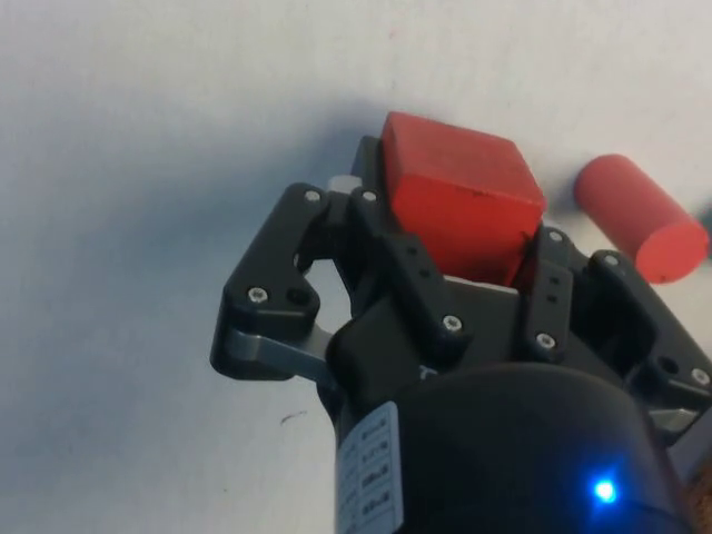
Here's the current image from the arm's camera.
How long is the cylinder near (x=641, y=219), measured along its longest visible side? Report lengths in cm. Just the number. 6.5
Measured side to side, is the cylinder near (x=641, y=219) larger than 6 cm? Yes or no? No
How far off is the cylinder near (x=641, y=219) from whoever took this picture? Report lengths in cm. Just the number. 26.3
